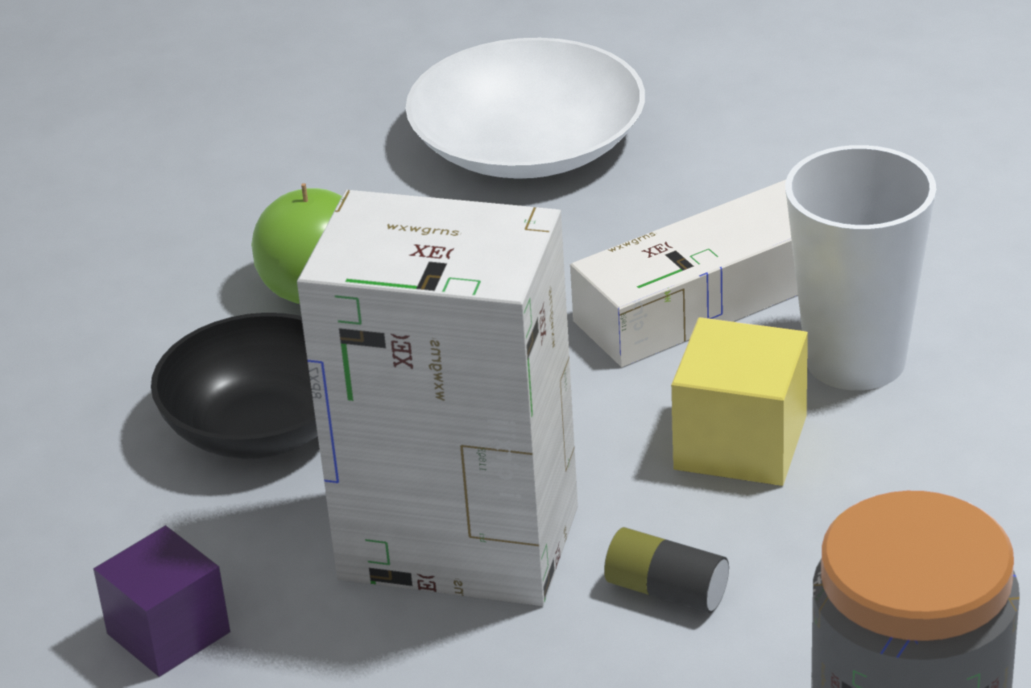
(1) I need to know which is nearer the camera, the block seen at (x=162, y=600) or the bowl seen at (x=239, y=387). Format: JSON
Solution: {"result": "block"}
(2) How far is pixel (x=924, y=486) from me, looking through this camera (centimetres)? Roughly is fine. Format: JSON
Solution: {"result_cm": 120}
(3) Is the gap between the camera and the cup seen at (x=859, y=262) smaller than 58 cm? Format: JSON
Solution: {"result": false}
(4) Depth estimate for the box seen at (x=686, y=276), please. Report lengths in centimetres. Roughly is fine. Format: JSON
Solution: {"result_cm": 128}
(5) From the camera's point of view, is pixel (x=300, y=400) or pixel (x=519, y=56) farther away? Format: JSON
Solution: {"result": "pixel (x=519, y=56)"}
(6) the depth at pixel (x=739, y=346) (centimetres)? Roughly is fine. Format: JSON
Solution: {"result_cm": 121}
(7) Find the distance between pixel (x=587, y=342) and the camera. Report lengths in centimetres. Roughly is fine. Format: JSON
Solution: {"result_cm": 130}
